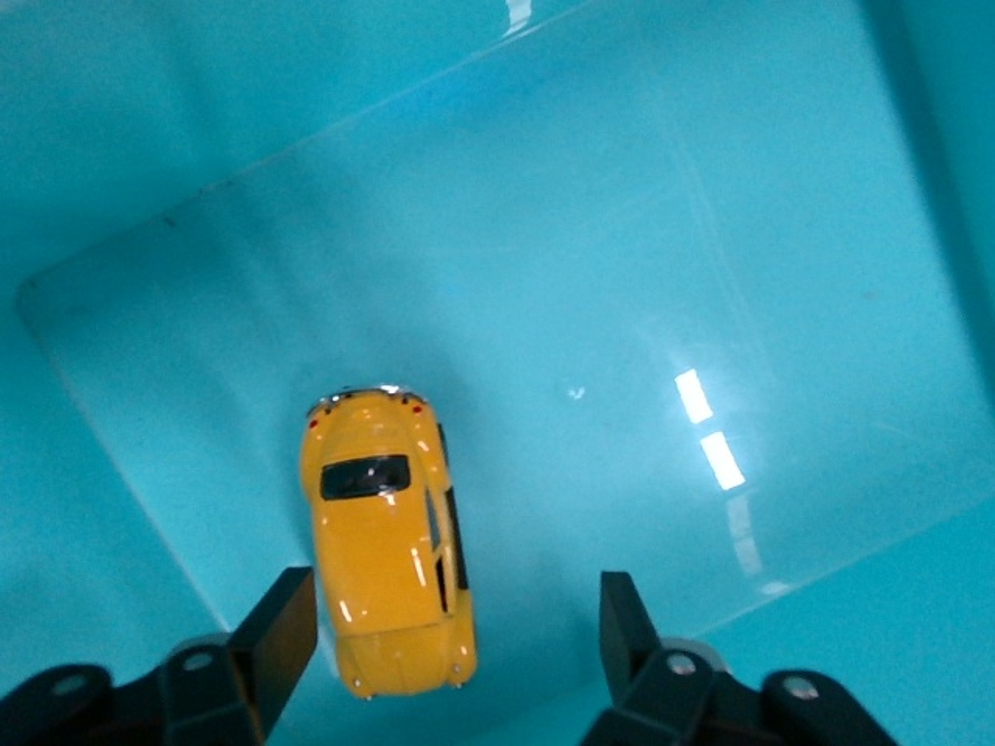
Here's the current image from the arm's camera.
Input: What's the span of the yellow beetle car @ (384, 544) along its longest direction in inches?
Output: Approximately 3.8 inches.
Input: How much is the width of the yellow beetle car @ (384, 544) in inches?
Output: I'd say 1.7 inches.
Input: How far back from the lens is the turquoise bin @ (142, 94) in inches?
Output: About 5.1 inches.
